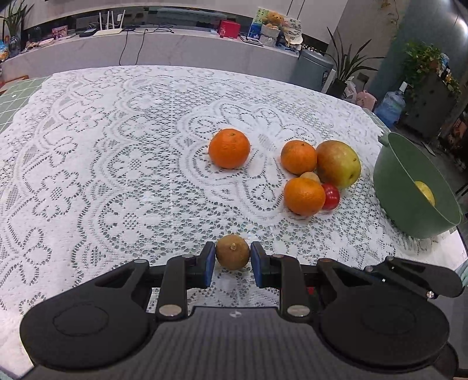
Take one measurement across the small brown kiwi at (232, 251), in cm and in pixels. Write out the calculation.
Actual size ≈ 2.6 cm
Opposite edges: (232, 234), (232, 270)
Size in the image = 270 − 234 = 36 px
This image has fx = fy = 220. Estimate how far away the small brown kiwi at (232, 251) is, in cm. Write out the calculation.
Depth = focal length × actual size / size in the image = 220 × 2.6 / 36 = 15.9 cm
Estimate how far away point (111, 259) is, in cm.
15.4
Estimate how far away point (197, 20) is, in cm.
126.1
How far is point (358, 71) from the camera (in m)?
1.783
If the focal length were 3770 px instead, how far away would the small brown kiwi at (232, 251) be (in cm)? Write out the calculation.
Depth = focal length × actual size / size in the image = 3770 × 2.6 / 36 = 272.3 cm
